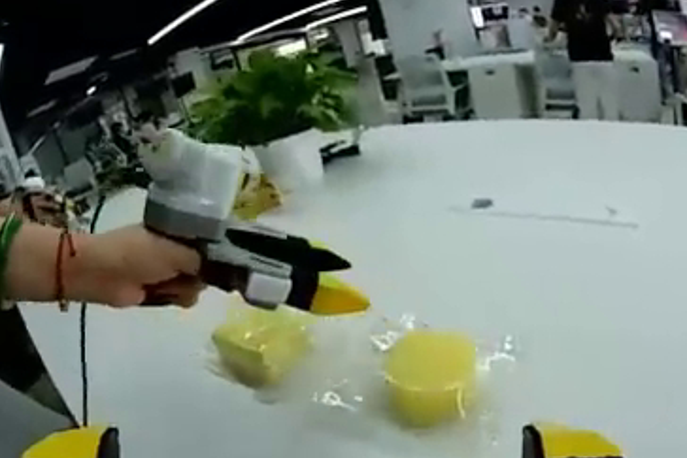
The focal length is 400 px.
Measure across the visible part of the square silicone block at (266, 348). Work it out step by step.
Actual span ~ 10.0 cm
Edges: (213, 343), (307, 353)
Span in the image = sqrt((307 - 213)**2 + (353 - 343)**2) = 95 px
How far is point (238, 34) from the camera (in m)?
4.84
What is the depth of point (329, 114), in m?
0.83
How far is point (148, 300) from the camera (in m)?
0.31
